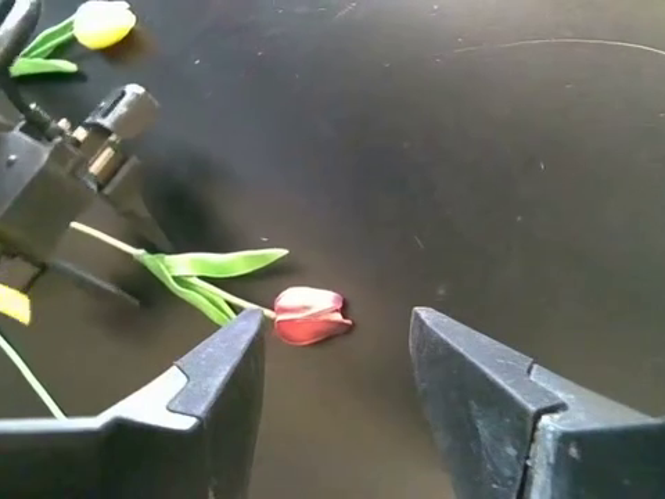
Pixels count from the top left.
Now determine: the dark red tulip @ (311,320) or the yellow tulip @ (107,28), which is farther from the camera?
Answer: The yellow tulip
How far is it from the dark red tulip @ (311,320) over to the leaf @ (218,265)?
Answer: 76 mm
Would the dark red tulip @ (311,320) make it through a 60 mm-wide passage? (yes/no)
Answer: Yes
